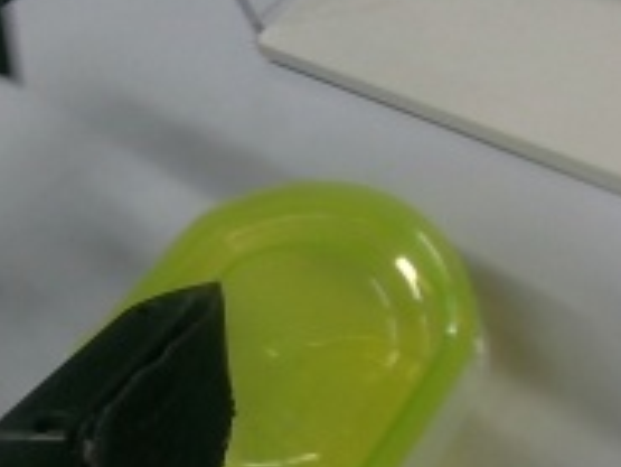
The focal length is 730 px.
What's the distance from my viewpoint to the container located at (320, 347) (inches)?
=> 7.6 in
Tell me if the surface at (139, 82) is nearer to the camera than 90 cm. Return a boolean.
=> true
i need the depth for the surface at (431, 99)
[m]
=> 0.299 m
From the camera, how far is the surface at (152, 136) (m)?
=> 0.375 m
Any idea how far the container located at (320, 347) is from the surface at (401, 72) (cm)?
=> 16.3 cm
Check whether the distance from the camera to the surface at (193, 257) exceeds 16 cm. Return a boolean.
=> true
